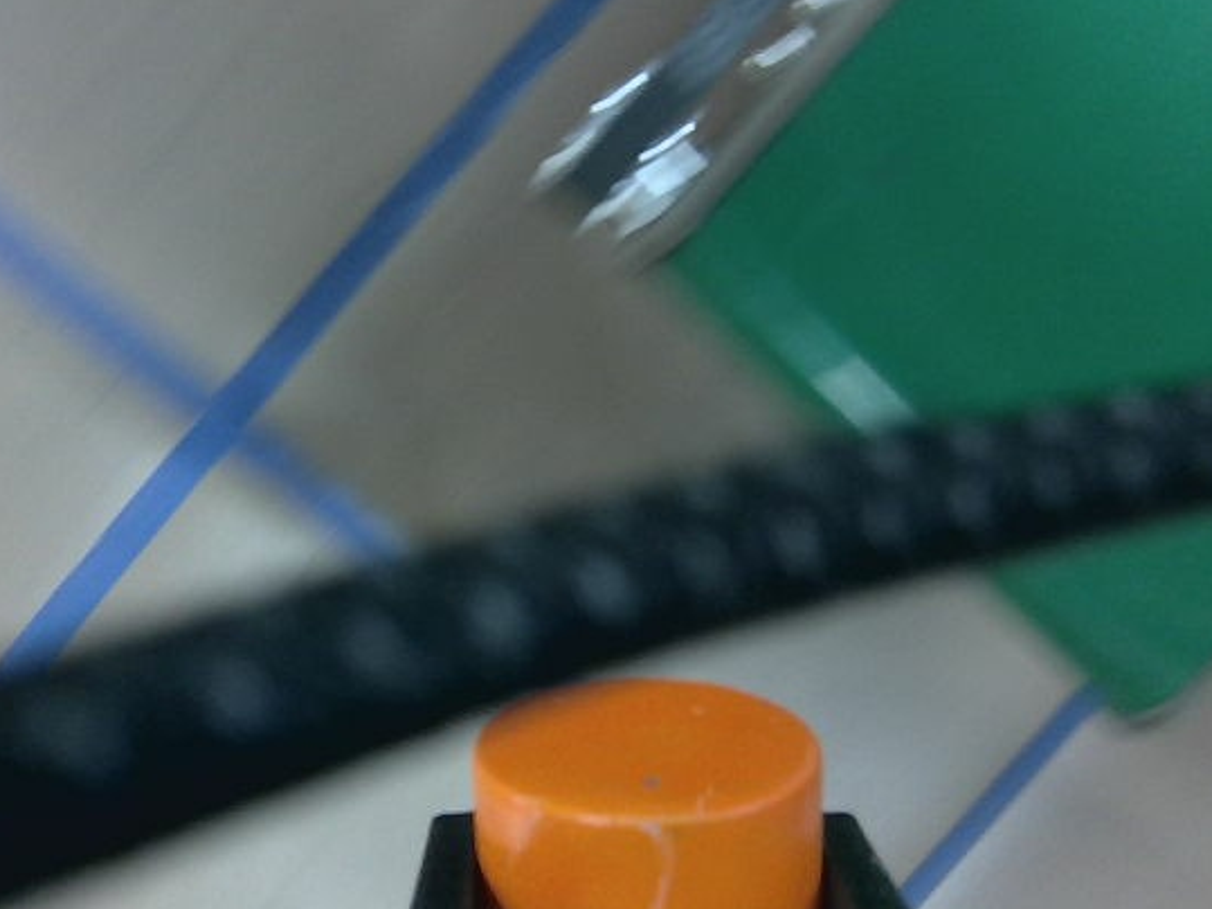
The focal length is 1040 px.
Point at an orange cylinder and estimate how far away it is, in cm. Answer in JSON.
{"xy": [650, 808], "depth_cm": 12.2}
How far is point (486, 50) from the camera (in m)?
0.256
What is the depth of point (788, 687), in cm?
29.4
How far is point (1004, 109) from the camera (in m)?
0.202
